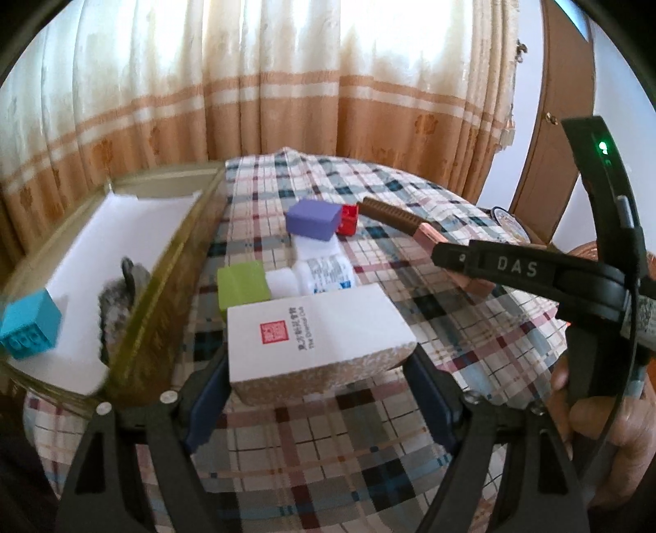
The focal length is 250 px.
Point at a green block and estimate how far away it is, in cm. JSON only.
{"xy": [242, 282], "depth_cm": 15.3}
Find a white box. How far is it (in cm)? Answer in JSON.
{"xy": [290, 348], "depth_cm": 9.5}
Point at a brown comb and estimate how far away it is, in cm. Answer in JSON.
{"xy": [399, 219], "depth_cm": 26.0}
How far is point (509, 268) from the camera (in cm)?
8.4
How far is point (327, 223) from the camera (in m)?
0.19
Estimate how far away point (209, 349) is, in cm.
14.8
